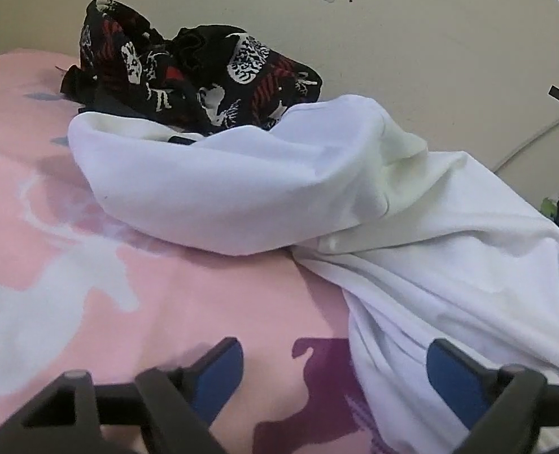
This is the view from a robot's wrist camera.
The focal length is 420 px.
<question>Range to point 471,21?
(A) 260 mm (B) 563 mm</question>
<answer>B</answer>
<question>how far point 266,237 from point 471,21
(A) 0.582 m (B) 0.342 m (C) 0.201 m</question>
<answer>A</answer>
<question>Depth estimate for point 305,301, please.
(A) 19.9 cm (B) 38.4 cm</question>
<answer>A</answer>
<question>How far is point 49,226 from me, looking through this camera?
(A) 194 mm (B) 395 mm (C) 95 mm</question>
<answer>A</answer>
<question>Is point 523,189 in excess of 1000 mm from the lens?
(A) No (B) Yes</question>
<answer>A</answer>
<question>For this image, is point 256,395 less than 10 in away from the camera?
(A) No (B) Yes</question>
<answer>B</answer>
